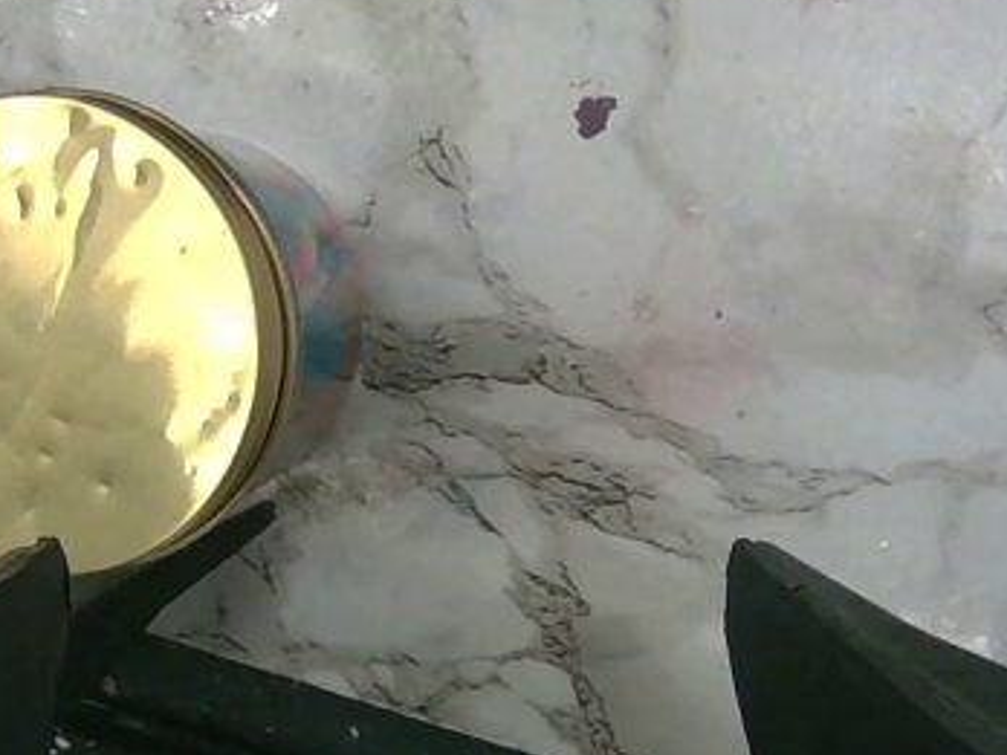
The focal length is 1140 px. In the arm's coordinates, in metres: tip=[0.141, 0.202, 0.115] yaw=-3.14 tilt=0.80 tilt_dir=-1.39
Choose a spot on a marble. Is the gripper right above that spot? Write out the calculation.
Marble: pixel (863, 201)
Spot straight below the gripper: (500, 474)
Offset right in the image ≈ 0.075 m
Offset up in the image ≈ 0.057 m
Image right, in the arm's axes = (cos(yaw), sin(yaw)) = (cos(-3.14), sin(-3.14)) = (-1.000, -0.002)
Image up, in the arm's axes = (-sin(yaw), cos(yaw)) = (0.002, -1.000)
Move = offset right * image right + offset up * image up = 0.075 * (-1.000, -0.002) + 0.057 * (0.002, -1.000) = (-0.075, -0.057) m
Goal = tip + move = (0.141, 0.202) + (-0.075, -0.057) = (0.066, 0.145) m
Length of the move = sqrt((-0.075)^2 + (-0.057)^2) = 0.094 m
Lined up (within 0.02 m)? 0.094 >= 0.02, so no
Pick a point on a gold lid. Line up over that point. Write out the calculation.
Gold lid: pixel (53, 325)
Spot straight below the gripper: (500, 474)
Offset right in the image ≈ -0.065 m
Offset up in the image ≈ 0.034 m
Image right, in the arm's axes = (cos(yaw), sin(yaw)) = (cos(-3.14), sin(-3.14)) = (-1.000, -0.002)
Image up, in the arm's axes = (-sin(yaw), cos(yaw)) = (0.002, -1.000)
Move = offset right * image right + offset up * image up = -0.065 * (-1.000, -0.002) + 0.034 * (0.002, -1.000) = (0.065, -0.034) m
Goal = tip + move = (0.141, 0.202) + (0.065, -0.034) = (0.206, 0.168) m
Length of the move = sqrt(0.065^2 + (-0.034)^2) = 0.073 m
Already lined up (within 0.02 m)? 0.073 >= 0.02, so no
